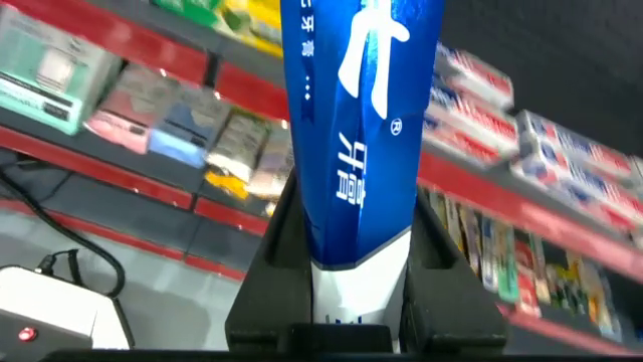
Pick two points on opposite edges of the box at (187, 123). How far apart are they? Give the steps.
True span ≈ 11.0 cm
Endpoints: (167, 113), (215, 138)
Span in pixels = √((215 - 167)² + (138 - 113)²) = 54 px
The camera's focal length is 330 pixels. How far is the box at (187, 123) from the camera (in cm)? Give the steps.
Depth = focal length × true span / span in pixels = 330 × 11.0 / 54 = 67.2 cm
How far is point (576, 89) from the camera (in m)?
0.62
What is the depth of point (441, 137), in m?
0.40
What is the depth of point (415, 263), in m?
0.08
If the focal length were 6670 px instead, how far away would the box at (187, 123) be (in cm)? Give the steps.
Depth = focal length × true span / span in pixels = 6670 × 11.0 / 54 = 1358.7 cm
